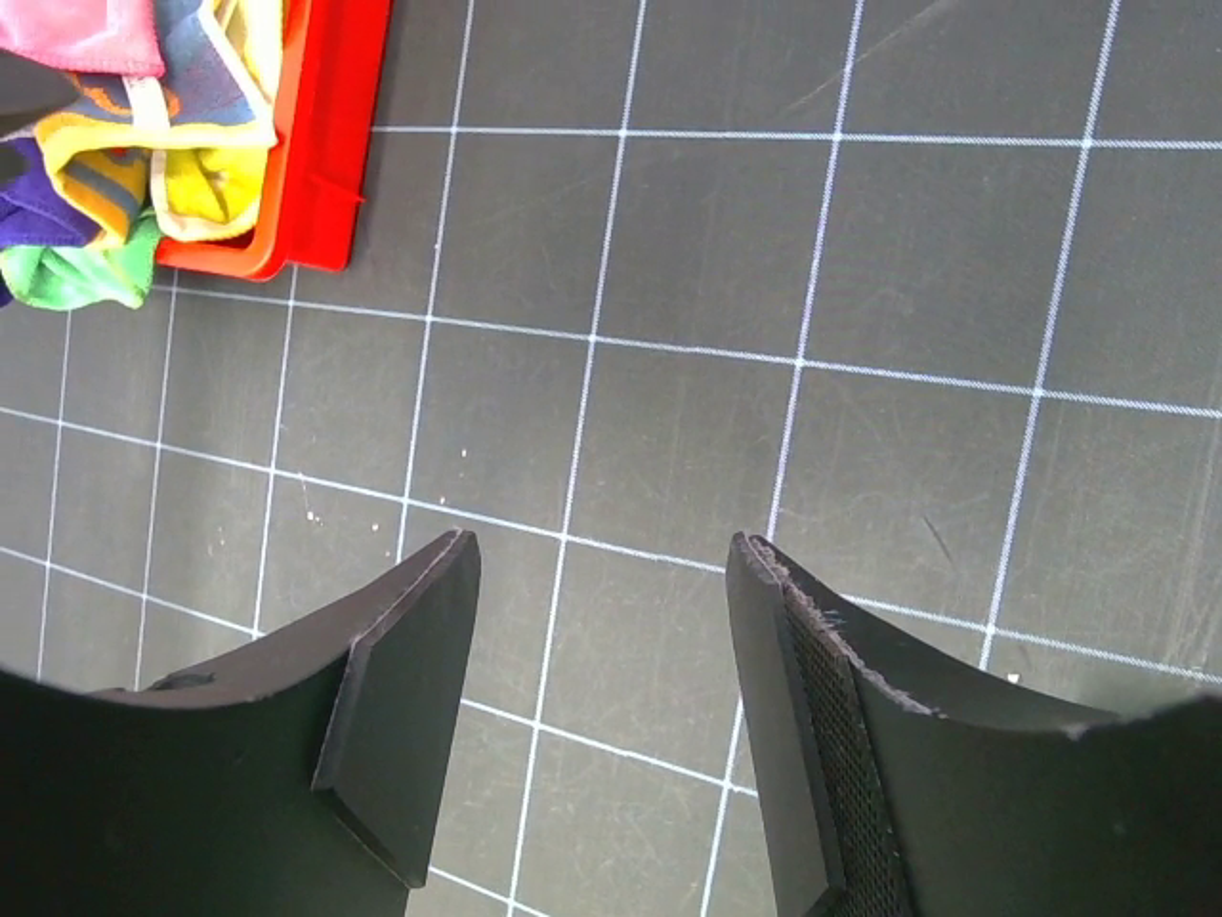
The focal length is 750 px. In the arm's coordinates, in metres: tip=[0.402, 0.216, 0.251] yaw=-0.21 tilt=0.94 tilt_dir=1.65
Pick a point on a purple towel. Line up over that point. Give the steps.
Purple towel: pixel (35, 218)
Spot straight below the gripper: (781, 502)
Error right in the picture ≈ -0.375 m
Error up in the picture ≈ 0.148 m
Picture right, in the arm's axes = (cos(yaw), sin(yaw)) = (cos(-0.21), sin(-0.21)) = (0.978, -0.208)
Picture up, in the arm's axes = (-sin(yaw), cos(yaw)) = (0.208, 0.978)
Move = error right · picture right + error up · picture up = -0.375 · (0.978, -0.208) + 0.148 · (0.208, 0.978) = (-0.336, 0.223) m
Target = tip + move = (0.402, 0.216) + (-0.336, 0.223) = (0.066, 0.439) m
Distance to move = √((-0.336)² + 0.223²) = 0.403 m
Lined up already (within 0.02 m)? 0.403 ≥ 0.02, so no
